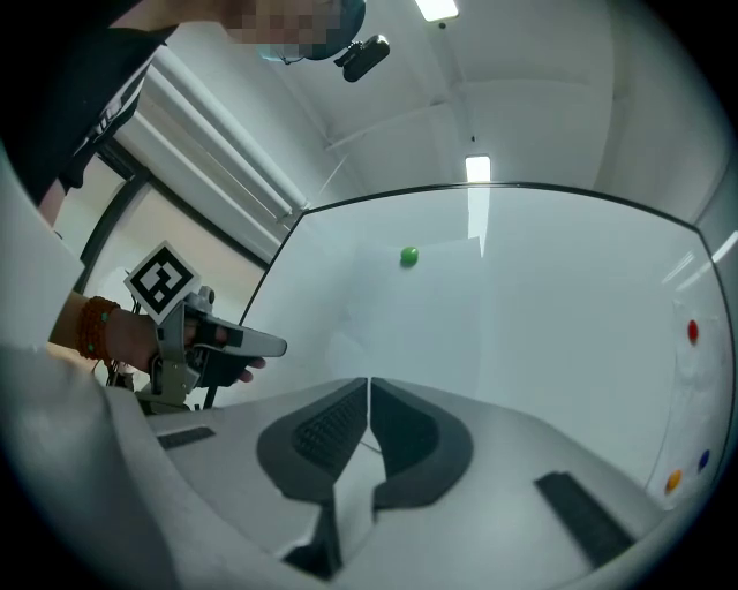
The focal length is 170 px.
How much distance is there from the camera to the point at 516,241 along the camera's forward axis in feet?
0.749

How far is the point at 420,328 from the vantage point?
22.4cm

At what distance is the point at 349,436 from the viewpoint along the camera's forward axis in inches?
3.11

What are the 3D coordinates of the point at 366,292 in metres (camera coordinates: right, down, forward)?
(-0.004, 0.004, 0.302)

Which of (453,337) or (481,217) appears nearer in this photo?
(453,337)

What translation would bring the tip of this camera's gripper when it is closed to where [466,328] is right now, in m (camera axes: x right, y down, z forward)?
(0.129, -0.004, 0.090)

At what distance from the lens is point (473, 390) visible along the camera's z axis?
16.3 cm

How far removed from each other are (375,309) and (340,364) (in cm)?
9.9

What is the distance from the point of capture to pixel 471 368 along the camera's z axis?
17.2 cm

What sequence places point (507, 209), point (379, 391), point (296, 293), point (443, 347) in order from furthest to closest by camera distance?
point (296, 293) → point (507, 209) → point (443, 347) → point (379, 391)

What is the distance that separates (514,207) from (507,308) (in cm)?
22.2

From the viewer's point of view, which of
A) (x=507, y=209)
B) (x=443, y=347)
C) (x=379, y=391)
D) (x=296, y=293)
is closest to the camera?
(x=379, y=391)

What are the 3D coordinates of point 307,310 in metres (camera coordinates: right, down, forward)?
(-0.124, 0.042, 0.340)

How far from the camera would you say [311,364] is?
0.844ft

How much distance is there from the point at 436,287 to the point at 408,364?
118 millimetres

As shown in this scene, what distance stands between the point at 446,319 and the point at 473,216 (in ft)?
0.732

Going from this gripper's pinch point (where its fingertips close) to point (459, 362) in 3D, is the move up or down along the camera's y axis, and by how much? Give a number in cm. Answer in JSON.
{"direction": "down", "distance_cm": 3.2}

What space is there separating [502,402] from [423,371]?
98 mm

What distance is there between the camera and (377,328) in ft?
0.823

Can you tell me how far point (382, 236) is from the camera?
370mm

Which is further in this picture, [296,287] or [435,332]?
[296,287]

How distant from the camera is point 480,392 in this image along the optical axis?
0.159 meters

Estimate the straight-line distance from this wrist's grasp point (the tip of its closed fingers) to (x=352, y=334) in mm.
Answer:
154

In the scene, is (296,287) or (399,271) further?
(296,287)

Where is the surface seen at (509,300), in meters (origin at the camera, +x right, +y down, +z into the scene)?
(0.186, 0.014, 0.193)

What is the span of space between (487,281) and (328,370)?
263 mm

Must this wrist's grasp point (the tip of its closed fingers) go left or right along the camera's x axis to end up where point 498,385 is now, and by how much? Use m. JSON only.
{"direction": "right", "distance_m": 0.152}
